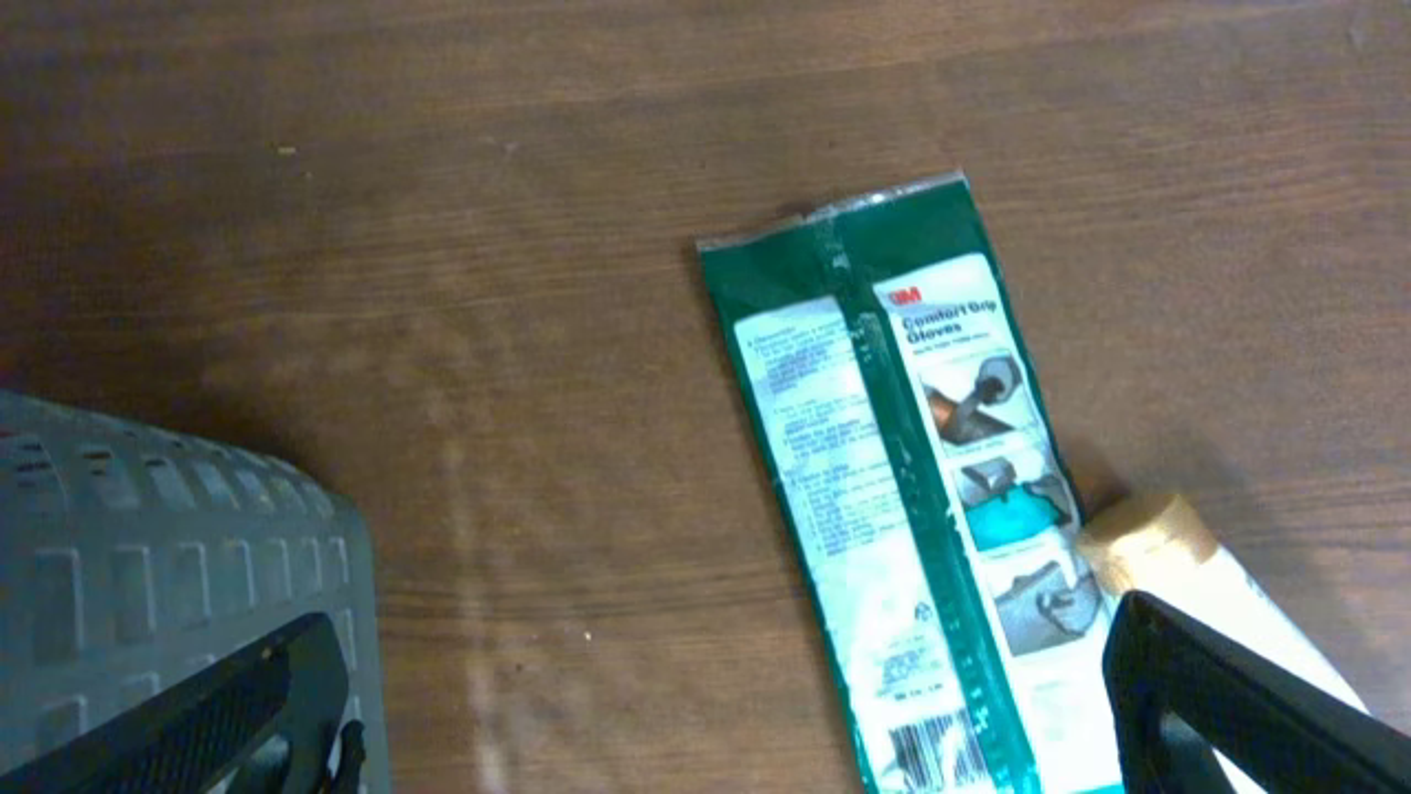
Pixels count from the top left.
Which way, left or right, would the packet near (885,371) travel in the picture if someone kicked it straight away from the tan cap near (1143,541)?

Left

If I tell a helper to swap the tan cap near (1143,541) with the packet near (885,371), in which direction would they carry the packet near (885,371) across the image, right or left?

Right

